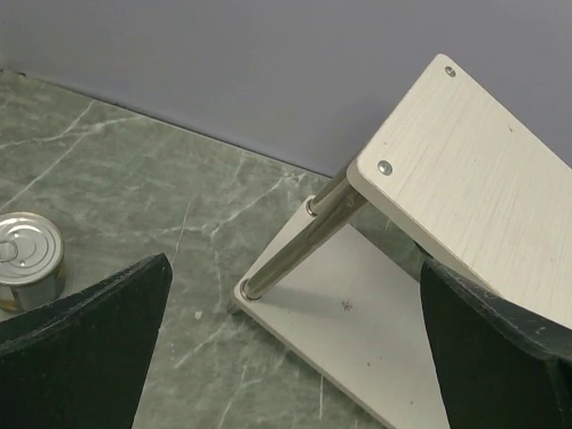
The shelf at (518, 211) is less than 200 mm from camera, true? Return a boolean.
false
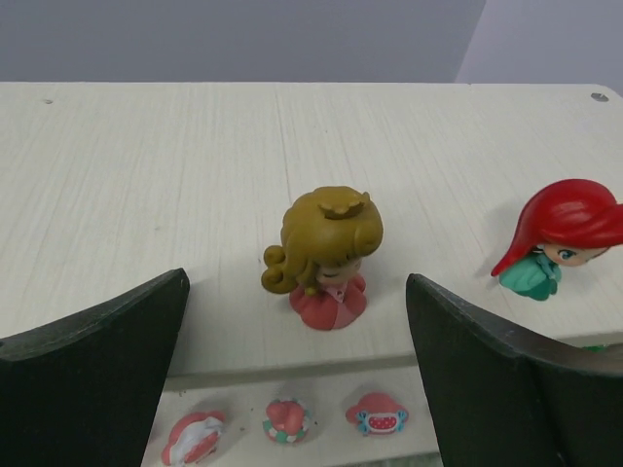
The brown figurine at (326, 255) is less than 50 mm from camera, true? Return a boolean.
false
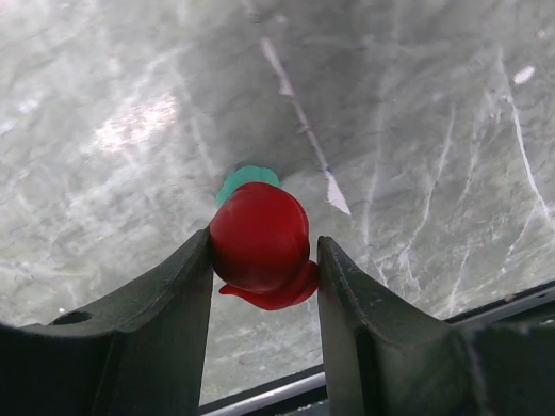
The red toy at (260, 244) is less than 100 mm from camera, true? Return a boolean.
false
